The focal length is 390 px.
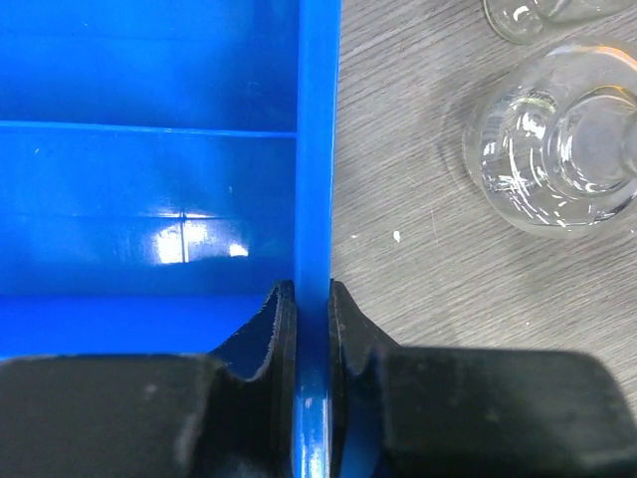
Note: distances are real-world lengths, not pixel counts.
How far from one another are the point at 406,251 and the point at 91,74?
0.566 feet

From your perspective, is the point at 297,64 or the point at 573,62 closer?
the point at 573,62

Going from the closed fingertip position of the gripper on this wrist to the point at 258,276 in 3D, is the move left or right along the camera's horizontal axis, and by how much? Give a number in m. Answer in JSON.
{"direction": "left", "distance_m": 0.028}

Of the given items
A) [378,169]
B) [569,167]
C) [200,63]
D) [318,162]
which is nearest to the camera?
[318,162]

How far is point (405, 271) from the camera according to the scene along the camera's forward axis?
21.2cm

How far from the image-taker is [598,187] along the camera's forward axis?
0.483ft

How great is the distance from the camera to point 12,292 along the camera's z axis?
0.196m

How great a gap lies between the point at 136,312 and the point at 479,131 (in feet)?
0.628

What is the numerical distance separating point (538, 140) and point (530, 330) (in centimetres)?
12.4

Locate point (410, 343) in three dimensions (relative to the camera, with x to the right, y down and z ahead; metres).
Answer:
(0.052, 0.058, 0.223)

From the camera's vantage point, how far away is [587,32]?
0.618 feet

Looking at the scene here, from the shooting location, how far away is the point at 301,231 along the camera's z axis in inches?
4.54

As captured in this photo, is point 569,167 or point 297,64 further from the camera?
point 297,64

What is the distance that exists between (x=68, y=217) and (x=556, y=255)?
0.257m

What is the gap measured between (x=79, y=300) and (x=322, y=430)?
15.2cm

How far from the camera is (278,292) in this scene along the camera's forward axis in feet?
0.413

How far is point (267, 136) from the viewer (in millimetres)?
184

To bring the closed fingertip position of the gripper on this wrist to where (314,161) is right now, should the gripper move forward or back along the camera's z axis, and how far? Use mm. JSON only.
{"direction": "back", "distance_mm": 39}

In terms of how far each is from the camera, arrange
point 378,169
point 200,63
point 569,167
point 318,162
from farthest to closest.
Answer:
point 378,169
point 200,63
point 569,167
point 318,162

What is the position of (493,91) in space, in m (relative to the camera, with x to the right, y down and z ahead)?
(0.086, -0.074, 0.191)

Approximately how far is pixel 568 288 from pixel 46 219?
0.919 ft

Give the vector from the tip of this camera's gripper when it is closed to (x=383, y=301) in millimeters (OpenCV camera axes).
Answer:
(39, 15, 66)

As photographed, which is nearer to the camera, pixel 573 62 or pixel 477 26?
pixel 573 62

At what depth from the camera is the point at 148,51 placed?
6.75 inches

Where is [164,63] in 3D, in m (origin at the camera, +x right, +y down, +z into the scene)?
(-0.069, -0.080, 0.173)

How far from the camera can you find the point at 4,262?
19.0 cm

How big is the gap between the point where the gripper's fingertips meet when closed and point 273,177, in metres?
0.068
